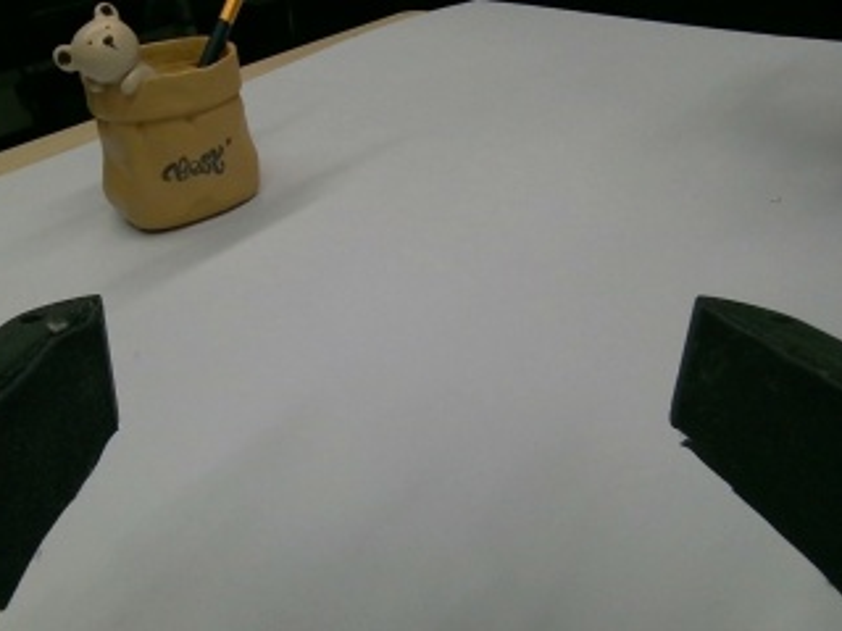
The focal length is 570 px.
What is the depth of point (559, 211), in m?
0.291
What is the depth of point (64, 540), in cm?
16.8
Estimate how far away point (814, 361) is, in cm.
7.2
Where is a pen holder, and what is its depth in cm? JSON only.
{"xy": [174, 135], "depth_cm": 27.3}
